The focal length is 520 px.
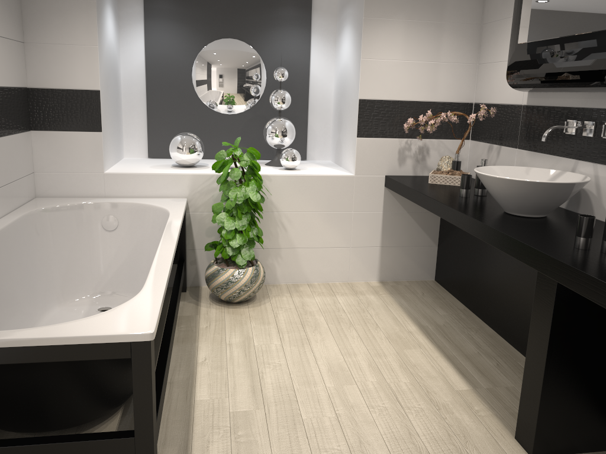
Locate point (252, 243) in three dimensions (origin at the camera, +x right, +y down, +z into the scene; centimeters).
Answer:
(-34, 23, 359)

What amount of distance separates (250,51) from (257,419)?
3.05 meters

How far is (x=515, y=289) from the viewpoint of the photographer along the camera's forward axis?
309 cm

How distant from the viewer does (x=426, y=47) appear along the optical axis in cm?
380

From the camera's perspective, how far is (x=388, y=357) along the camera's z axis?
2.93 m

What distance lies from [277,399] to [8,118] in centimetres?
226

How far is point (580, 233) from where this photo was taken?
2111mm

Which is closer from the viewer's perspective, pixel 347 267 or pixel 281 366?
pixel 281 366

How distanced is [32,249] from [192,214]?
1054mm

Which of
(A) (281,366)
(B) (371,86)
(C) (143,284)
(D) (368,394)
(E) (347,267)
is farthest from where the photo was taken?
(E) (347,267)

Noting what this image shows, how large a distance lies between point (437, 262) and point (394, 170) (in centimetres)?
84

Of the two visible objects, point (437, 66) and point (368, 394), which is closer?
point (368, 394)

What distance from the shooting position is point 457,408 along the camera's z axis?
2468mm

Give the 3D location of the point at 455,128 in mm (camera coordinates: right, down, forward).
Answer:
(1152, -615, 3966)

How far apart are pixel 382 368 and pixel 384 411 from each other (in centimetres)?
40

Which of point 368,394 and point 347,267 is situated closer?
point 368,394

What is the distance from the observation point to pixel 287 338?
3121mm

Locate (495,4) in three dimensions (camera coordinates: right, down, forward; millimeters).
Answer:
(1337, -1432, 3653)

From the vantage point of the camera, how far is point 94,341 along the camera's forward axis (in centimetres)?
161

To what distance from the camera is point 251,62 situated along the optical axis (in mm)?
4380

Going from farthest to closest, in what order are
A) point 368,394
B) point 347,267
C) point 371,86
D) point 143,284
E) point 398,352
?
point 347,267 > point 371,86 > point 143,284 > point 398,352 > point 368,394

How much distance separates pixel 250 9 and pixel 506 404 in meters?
3.45

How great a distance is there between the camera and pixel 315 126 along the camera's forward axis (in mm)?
4639
